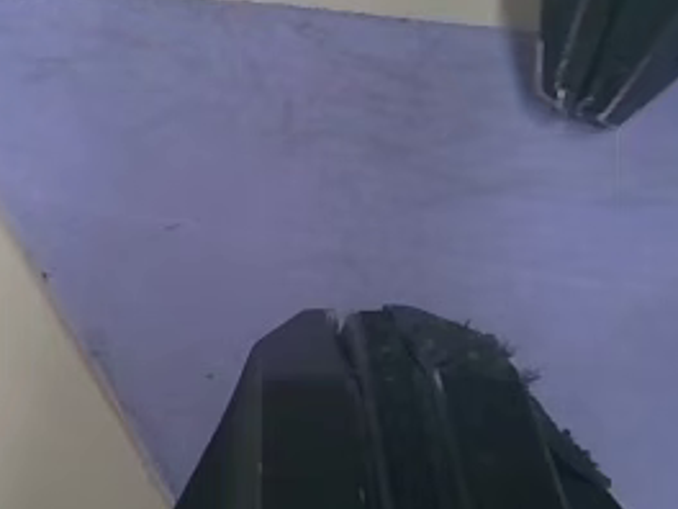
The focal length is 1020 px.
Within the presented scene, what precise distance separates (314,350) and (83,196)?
1.57 inches

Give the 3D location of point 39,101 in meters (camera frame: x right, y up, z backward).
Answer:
(-0.033, 0.017, -0.108)

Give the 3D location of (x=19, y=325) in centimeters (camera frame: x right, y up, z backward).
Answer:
(-3.2, -0.7, -9.9)

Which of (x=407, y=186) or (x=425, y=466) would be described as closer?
(x=425, y=466)

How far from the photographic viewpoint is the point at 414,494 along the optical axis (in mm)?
66

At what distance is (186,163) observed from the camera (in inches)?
4.18

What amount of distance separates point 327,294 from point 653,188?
38 mm

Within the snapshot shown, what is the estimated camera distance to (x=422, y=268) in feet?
0.335

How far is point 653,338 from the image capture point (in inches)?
3.88

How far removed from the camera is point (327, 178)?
0.341 feet

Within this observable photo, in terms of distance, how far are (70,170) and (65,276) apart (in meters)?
0.012

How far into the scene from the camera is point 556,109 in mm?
112

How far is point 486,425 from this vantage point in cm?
6.9

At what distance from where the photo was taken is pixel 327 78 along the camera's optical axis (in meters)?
0.114

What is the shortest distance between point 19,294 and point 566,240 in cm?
5.6

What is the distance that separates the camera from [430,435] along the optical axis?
0.068m

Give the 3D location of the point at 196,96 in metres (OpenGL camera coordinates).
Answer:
(-0.016, 0.017, -0.110)

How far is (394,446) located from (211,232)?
4.1 centimetres
